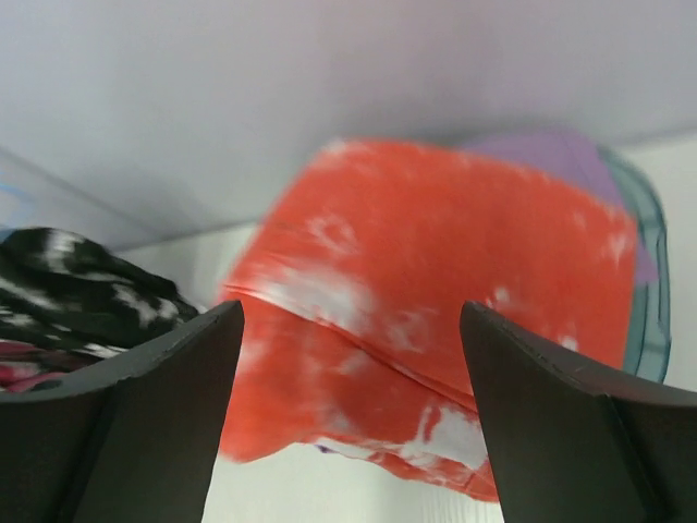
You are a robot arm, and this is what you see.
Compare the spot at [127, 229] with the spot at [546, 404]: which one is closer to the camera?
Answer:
the spot at [546, 404]
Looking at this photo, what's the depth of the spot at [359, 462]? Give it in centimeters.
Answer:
about 45.0 centimeters
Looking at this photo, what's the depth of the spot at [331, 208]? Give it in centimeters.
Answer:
about 29.8 centimeters
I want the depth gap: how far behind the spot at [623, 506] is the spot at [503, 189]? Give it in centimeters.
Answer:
about 25.3 centimeters
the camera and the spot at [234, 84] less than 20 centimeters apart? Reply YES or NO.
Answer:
NO
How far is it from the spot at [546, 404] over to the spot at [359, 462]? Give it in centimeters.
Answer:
about 40.5 centimeters
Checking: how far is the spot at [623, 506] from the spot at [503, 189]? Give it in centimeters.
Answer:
about 27.8 centimeters
